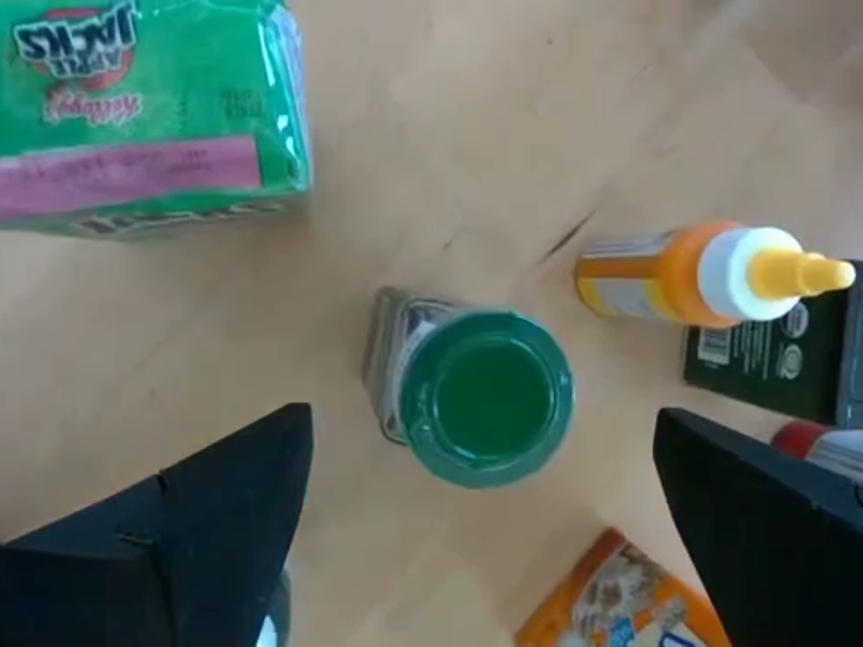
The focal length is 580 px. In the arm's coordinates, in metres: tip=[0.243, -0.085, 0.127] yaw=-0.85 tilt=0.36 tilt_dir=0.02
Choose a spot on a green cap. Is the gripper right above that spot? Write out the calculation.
Green cap: pixel (488, 383)
Where the gripper would land: (447, 405)
Gap right in the image ~ 0.010 m
Gap up in the image ~ 0.005 m
Image right, in the arm's axes = (cos(yaw), sin(yaw)) = (cos(-0.85), sin(-0.85)) = (0.660, -0.751)
Image up, in the arm's axes = (-sin(yaw), cos(yaw)) = (0.751, 0.660)
Move = gap right * image right + gap up * image up = 0.010 * (0.660, -0.751) + 0.005 * (0.751, 0.660) = (0.010, -0.004) m
New position = tip + move = (0.243, -0.085) + (0.010, -0.004) = (0.253, -0.089) m
Distance to move = sqrt(0.010**2 + (-0.004)**2) = 0.011 m
Lined up (within 0.02 m)? 0.011 < 0.02, so yes
